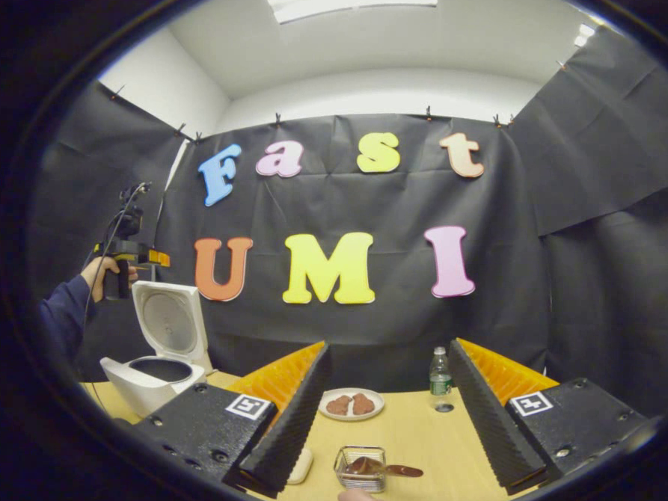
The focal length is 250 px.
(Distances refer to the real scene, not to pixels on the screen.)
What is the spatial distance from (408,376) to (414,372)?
0.098ft

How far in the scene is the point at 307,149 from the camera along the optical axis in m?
1.088

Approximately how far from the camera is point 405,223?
0.932 meters

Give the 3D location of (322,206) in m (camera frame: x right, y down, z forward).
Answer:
(-0.055, -0.209, 1.006)

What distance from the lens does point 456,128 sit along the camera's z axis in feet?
3.232

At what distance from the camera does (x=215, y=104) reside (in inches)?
67.18

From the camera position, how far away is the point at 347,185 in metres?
1.013

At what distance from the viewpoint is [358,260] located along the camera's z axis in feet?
3.068

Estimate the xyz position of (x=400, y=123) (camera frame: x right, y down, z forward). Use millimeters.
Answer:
(305, -748, 1036)

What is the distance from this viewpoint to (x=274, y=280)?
0.952 meters

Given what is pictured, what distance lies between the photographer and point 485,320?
2.509 ft

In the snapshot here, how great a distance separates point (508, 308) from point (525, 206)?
0.528 m

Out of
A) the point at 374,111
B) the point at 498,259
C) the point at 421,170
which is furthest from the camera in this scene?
the point at 374,111

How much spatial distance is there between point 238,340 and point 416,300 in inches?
29.78

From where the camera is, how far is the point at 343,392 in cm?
65.5

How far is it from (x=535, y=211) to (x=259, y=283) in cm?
126.8

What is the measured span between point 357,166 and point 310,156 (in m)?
0.243

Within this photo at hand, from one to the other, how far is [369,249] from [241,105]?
6.918 feet

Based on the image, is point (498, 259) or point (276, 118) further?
point (276, 118)

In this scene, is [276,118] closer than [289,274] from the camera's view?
No

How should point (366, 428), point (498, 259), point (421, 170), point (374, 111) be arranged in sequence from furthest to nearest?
1. point (374, 111)
2. point (421, 170)
3. point (498, 259)
4. point (366, 428)

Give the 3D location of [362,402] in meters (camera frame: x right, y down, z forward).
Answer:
(0.055, 0.515, 0.578)

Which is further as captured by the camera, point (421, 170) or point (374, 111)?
point (374, 111)
